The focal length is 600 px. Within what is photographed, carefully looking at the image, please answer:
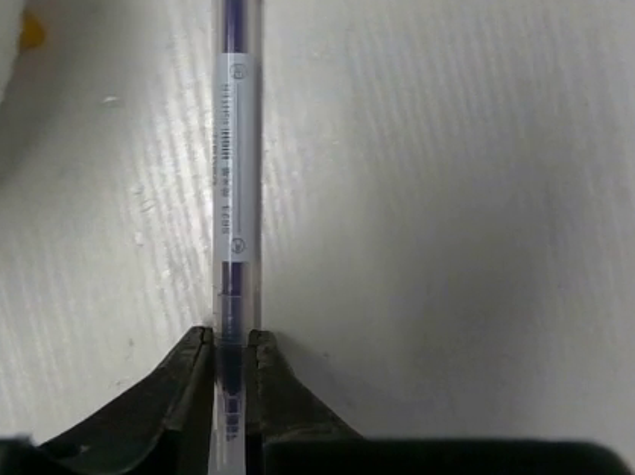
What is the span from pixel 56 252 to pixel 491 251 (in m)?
0.109

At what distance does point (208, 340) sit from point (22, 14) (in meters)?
0.085

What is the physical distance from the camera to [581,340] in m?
0.149

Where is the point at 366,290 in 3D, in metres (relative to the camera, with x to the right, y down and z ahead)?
(0.012, 0.013, 0.149)

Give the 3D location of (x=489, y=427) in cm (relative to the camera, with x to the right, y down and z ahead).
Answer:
(4.3, 4.7, 15.0)

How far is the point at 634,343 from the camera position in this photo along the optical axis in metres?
0.149

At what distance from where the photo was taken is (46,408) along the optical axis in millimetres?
151

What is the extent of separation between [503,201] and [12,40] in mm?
118

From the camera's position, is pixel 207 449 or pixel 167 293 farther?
pixel 167 293

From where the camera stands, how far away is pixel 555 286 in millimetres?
148

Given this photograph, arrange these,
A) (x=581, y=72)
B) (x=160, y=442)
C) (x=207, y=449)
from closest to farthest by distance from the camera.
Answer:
1. (x=160, y=442)
2. (x=207, y=449)
3. (x=581, y=72)

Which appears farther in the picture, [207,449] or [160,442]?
[207,449]

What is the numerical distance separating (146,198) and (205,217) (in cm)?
1.6

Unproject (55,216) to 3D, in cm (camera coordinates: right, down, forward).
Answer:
(-6.8, -0.6, 14.9)

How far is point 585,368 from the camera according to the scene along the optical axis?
0.489ft

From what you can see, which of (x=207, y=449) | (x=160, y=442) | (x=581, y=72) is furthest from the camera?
(x=581, y=72)

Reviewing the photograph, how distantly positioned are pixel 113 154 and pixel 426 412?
0.336ft

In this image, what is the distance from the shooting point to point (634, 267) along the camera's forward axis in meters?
0.148

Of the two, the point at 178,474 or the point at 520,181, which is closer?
the point at 178,474

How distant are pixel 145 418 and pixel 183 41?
9.8 centimetres

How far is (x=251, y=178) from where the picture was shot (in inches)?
5.79

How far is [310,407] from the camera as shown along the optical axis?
0.303ft

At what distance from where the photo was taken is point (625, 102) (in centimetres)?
14.6
